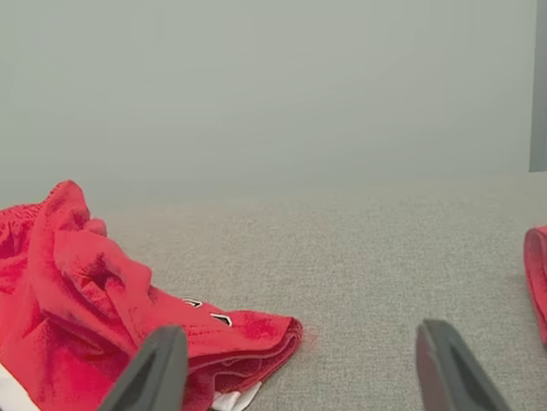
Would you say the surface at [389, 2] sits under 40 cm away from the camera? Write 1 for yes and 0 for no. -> 0
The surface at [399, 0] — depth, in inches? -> 30.6 in from the camera.
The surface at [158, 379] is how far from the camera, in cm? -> Roughly 9.0 cm.
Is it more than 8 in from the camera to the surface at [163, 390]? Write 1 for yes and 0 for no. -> 0
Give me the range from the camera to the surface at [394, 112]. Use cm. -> It's about 82.2 cm away.
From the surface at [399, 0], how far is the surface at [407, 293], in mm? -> Roughly 547 mm.
